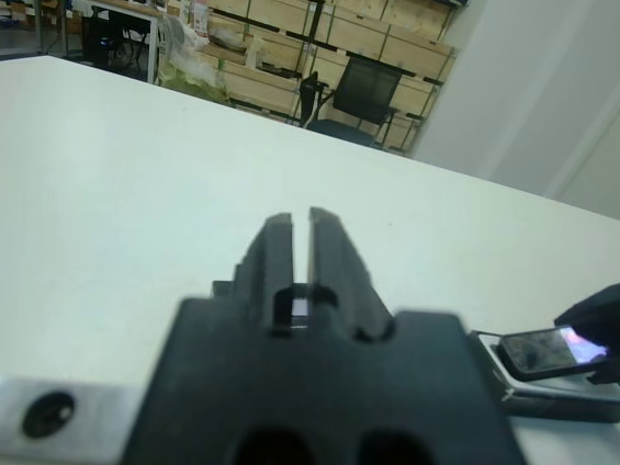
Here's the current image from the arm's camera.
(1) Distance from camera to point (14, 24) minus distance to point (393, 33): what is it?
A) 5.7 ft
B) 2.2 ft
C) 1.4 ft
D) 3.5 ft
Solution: B)
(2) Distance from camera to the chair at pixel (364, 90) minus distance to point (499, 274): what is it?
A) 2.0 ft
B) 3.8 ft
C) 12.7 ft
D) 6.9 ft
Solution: D)
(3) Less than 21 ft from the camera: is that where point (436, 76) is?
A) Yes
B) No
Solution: A)
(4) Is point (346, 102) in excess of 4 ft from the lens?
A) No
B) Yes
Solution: B)
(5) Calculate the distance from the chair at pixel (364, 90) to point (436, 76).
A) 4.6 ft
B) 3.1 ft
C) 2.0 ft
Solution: C)
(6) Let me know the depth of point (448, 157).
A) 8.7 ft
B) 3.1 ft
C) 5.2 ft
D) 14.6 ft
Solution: A)
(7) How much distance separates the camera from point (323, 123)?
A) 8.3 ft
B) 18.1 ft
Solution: A)
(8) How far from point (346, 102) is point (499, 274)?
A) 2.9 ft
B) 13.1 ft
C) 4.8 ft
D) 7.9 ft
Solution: D)
